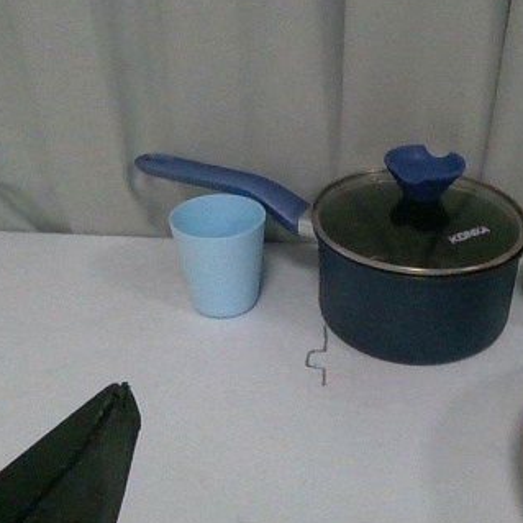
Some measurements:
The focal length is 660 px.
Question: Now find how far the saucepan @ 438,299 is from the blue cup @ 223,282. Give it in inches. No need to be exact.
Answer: Looks like 7 in.

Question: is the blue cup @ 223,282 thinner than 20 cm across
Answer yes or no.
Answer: yes

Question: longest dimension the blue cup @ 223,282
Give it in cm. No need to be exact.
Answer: About 10 cm.

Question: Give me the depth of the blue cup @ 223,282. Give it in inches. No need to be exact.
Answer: It's about 21 in away.

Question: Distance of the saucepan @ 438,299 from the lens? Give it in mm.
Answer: Maybe 467 mm.

